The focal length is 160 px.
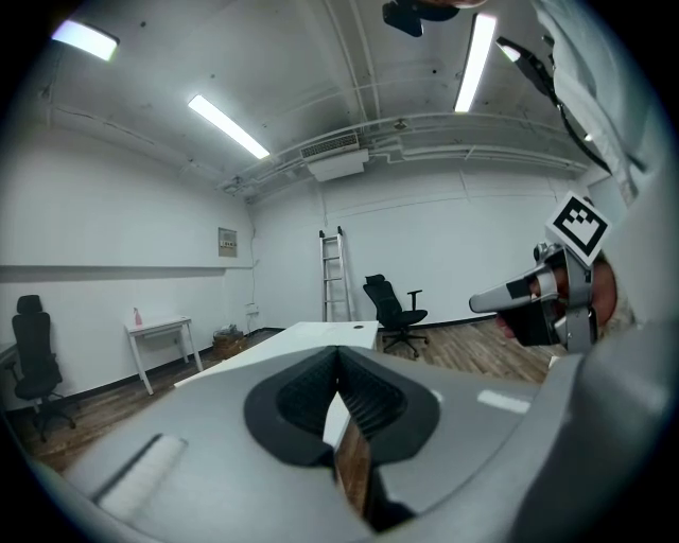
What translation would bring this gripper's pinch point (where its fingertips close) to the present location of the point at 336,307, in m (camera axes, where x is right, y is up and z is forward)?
(0.032, -0.534, 2.442)

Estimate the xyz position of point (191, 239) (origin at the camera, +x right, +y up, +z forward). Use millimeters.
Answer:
(-2023, 448, 1818)

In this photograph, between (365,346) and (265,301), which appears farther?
(265,301)

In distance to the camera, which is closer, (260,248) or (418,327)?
(418,327)

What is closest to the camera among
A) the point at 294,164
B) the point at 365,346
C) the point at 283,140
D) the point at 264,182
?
the point at 365,346

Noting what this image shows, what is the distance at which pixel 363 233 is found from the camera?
2420 mm

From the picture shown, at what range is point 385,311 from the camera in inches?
75.88

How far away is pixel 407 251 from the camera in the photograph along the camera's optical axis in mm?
2243

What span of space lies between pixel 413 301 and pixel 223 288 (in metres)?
2.850

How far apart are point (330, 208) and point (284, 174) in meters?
1.111

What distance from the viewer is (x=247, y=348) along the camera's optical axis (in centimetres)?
217.3

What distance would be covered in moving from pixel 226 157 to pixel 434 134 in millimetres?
3114

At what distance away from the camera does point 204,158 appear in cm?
161.0

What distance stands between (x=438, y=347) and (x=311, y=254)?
2.246 m

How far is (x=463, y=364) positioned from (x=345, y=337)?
136.1 cm

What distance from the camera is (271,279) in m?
2.854

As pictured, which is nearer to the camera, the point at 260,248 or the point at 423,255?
the point at 423,255

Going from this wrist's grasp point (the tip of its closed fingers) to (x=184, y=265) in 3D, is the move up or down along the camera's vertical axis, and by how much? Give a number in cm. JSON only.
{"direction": "up", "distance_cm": 12.1}

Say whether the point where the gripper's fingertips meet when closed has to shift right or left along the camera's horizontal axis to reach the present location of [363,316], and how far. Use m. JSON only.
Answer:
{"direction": "right", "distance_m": 0.446}

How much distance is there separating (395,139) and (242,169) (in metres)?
2.270

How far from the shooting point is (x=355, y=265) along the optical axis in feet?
8.067

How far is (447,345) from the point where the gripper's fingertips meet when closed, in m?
2.141

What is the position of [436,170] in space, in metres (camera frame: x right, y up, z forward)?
(1.622, 1.598, 2.055)

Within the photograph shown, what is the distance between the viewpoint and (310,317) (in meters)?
2.671

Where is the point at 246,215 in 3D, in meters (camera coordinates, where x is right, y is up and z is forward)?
(-1.727, 1.085, 2.861)

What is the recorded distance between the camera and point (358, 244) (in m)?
2.444

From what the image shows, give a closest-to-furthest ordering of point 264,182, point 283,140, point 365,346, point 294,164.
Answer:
point 365,346 < point 283,140 < point 294,164 < point 264,182
